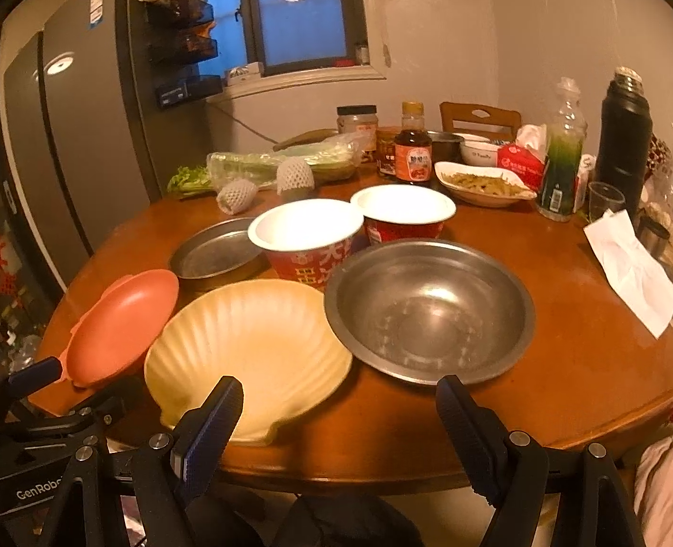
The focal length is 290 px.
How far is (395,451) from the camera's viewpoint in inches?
5.65

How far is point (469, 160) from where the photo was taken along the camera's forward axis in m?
0.55

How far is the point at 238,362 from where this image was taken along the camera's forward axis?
20.2 cm

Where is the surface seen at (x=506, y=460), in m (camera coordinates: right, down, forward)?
(0.047, 0.050, 0.058)

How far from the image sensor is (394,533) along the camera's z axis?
24.5 cm

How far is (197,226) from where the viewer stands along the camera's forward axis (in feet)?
1.44

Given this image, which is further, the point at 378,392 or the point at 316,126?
the point at 316,126

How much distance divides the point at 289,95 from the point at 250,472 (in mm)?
1539

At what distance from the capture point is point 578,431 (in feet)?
0.41

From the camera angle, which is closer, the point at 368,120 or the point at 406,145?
the point at 406,145

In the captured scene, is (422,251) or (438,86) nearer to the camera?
(422,251)

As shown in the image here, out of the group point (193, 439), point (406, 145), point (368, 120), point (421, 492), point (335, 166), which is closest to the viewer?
point (193, 439)

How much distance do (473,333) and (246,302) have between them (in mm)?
185

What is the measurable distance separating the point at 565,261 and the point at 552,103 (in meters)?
1.04

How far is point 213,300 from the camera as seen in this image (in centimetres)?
23.3

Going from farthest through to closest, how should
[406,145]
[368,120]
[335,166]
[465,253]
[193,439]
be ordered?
1. [368,120]
2. [335,166]
3. [406,145]
4. [465,253]
5. [193,439]

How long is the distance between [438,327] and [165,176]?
1154 millimetres

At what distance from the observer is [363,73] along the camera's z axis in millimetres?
1211

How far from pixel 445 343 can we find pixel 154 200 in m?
1.08

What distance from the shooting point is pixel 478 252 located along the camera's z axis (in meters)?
0.23

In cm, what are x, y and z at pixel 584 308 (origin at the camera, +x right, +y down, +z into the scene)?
(24.7, 2.8, 21.4)

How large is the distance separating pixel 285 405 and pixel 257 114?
1.52m

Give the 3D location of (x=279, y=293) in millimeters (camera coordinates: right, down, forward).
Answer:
(-46, 16, 234)
